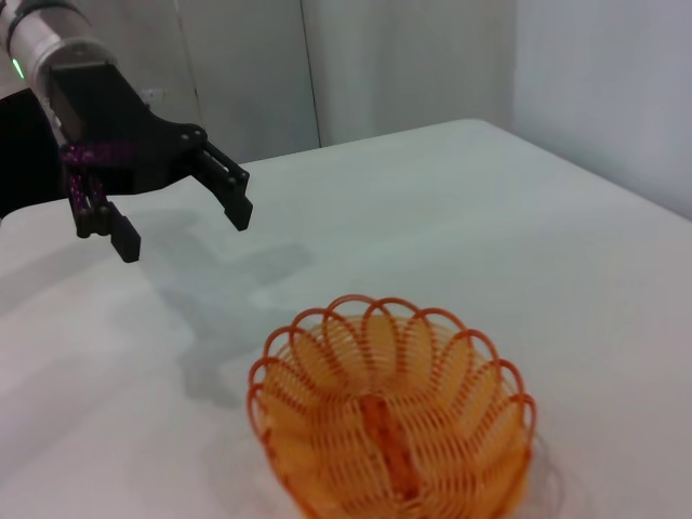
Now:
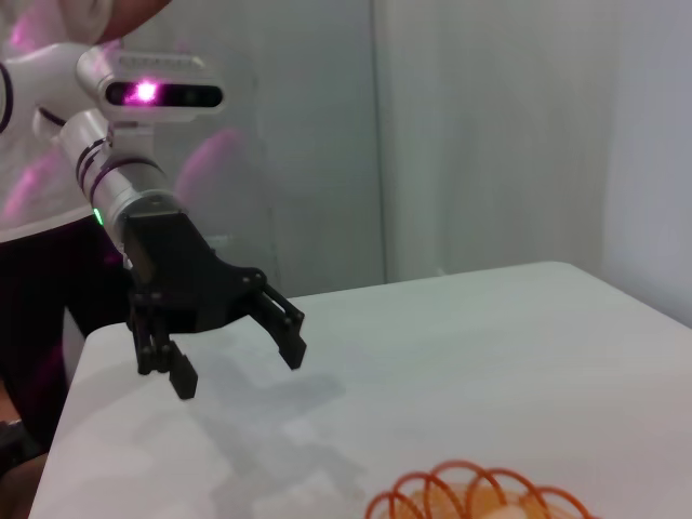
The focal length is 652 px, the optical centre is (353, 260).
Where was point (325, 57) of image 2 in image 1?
out of view
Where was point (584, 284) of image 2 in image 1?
[494, 138]
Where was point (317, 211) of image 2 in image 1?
[245, 76]
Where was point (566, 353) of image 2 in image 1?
[467, 201]
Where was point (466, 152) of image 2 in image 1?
[390, 7]
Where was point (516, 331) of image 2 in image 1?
[424, 184]
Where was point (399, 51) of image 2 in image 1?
out of view
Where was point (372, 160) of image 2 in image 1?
[299, 19]
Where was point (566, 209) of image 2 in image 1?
[482, 63]
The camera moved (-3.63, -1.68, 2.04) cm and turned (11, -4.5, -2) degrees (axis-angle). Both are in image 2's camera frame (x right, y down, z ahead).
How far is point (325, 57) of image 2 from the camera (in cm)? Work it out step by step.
Match in image 1: out of view, so can't triangulate
Estimated depth ≈ 166.9 cm
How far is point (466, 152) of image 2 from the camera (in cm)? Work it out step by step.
Match in image 1: (390, 7)
Lens distortion: small
Without the rotation = (390, 7) rotated by (-11, 4.5, 2) degrees = (445, 143)
Disparity in x = 445 − 466 = -21 px
Pixels from centre = 445 − 353 = 92 px
Depth = (focal length × move right − pixels from centre × move ahead) / disparity = (652 × (-3.63) − 92 × 2.04) / (-21) = (-2366.76 − 187.68) / (-21) = -2554.44 / (-21) = 121.6 cm
